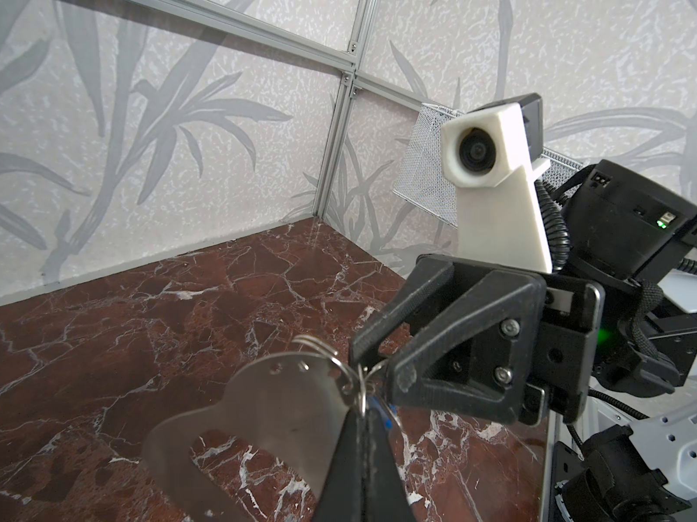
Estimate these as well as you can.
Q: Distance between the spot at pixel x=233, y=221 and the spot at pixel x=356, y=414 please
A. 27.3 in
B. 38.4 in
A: A
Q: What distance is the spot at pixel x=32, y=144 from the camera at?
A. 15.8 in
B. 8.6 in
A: A
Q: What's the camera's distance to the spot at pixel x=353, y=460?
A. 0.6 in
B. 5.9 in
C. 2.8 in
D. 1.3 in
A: C
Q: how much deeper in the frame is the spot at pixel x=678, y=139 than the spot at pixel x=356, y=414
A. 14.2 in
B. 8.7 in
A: A
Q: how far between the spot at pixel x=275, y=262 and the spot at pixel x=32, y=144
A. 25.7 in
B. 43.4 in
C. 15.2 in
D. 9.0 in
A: C
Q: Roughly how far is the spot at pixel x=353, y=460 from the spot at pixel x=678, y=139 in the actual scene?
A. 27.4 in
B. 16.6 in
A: A
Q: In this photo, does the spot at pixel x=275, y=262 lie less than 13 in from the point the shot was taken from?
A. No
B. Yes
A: A
